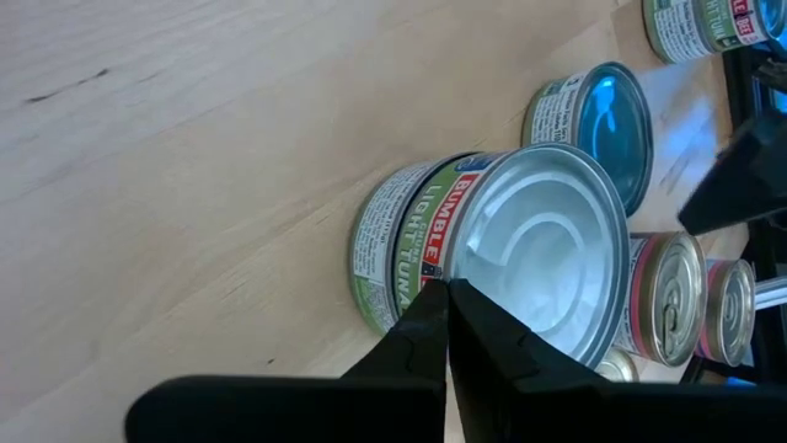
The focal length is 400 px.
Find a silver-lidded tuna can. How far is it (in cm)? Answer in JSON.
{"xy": [668, 295], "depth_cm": 24.3}
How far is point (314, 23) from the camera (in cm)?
14.0
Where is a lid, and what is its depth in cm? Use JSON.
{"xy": [539, 256], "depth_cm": 12.0}
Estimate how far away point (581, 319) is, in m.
0.131
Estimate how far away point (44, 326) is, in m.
0.102
